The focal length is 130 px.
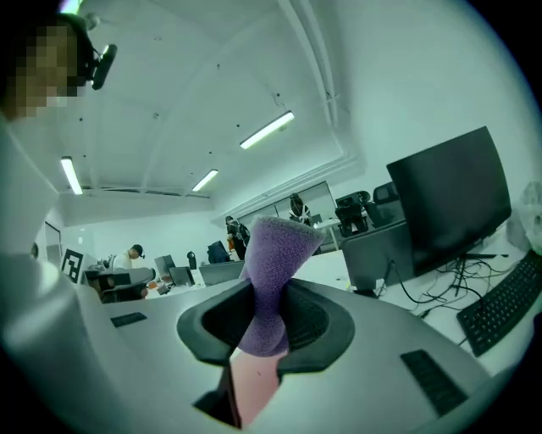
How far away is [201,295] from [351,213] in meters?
2.690

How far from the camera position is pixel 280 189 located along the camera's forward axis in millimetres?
3461

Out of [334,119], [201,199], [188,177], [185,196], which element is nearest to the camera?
[334,119]

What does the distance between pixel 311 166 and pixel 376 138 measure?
1.603 meters

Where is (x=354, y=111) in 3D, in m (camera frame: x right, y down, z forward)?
(1.520, -1.856, 1.670)

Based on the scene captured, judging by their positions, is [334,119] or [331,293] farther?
[334,119]

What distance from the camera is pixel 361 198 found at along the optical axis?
1.543m

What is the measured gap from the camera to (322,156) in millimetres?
2773

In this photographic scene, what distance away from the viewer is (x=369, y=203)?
1.339m

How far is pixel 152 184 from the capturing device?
3.124 m

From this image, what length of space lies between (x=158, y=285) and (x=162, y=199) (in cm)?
313.2

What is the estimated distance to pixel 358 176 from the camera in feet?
9.043

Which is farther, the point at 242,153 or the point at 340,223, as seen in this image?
the point at 242,153

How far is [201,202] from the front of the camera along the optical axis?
4.812 m

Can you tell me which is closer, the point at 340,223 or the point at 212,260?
the point at 212,260

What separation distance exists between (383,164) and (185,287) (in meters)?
3.449

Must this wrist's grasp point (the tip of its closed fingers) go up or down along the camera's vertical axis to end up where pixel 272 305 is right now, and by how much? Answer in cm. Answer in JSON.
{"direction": "down", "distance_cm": 1.9}

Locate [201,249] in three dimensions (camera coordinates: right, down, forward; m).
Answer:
(-2.356, 1.200, 4.006)

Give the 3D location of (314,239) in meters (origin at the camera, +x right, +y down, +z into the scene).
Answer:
(0.033, 0.018, 0.091)

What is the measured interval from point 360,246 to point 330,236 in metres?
3.013

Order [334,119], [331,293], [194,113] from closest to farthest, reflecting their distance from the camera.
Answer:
[331,293]
[194,113]
[334,119]

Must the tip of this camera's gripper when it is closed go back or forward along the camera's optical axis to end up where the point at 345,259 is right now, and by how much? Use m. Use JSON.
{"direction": "forward", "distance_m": 0.389}

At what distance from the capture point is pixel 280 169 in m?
3.373

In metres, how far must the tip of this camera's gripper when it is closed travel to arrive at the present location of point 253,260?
0.023

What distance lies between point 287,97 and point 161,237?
4794 mm

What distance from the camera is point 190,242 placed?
3.796 meters

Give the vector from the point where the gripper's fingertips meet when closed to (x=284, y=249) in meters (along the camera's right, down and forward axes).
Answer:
(0.018, -0.028, -0.019)
